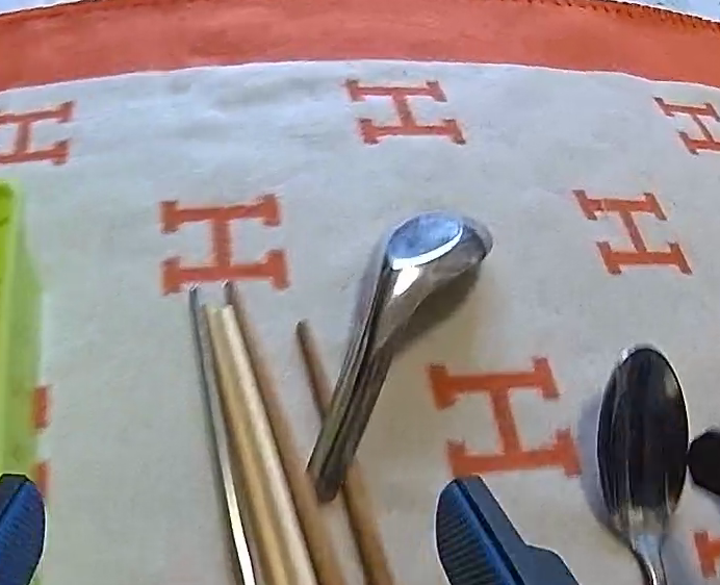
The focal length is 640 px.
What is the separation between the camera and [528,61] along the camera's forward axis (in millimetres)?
324

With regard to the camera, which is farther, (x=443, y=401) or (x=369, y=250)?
(x=369, y=250)

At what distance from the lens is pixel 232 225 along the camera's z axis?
0.798ft

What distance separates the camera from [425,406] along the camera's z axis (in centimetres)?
21.2

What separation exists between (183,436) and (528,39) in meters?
0.282

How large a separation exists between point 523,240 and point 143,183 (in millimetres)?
157

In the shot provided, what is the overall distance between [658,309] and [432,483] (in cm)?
12.4

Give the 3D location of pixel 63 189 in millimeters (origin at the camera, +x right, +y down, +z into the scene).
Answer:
(-122, -44, 246)

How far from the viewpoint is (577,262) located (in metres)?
0.253

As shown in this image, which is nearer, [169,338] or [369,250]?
[169,338]

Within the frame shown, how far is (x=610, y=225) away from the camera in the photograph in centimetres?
26.6

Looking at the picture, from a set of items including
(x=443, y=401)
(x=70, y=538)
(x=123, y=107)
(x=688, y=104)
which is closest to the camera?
(x=70, y=538)

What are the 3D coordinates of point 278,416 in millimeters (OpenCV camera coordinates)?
(-26, 40, 200)

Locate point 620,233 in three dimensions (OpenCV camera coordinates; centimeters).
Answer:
(11.5, -2.6, 26.5)

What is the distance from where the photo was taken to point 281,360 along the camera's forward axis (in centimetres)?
21.5

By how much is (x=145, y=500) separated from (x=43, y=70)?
9.05 inches

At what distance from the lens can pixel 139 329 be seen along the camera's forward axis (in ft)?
0.706

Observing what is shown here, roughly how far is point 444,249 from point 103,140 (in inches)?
6.18

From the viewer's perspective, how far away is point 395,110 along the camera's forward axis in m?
0.289

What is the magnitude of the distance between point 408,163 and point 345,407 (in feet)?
0.384

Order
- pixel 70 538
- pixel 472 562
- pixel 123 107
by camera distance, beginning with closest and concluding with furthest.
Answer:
pixel 472 562, pixel 70 538, pixel 123 107

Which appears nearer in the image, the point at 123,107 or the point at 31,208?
the point at 31,208

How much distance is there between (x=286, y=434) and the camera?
0.197 m
